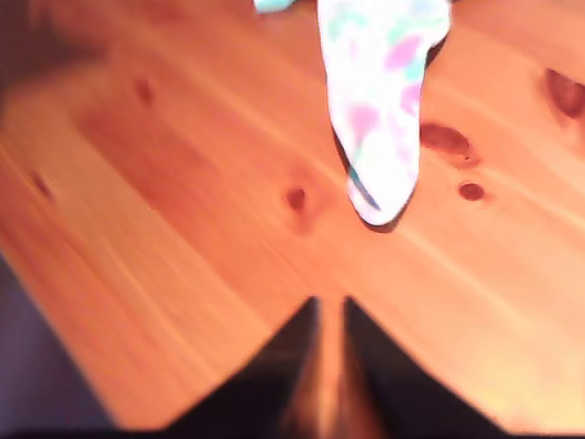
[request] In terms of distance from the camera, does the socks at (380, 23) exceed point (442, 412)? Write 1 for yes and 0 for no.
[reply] 1
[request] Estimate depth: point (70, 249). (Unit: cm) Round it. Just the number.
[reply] 38
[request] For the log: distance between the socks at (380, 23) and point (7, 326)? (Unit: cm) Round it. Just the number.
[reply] 30
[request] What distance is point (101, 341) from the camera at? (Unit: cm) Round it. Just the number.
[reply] 34
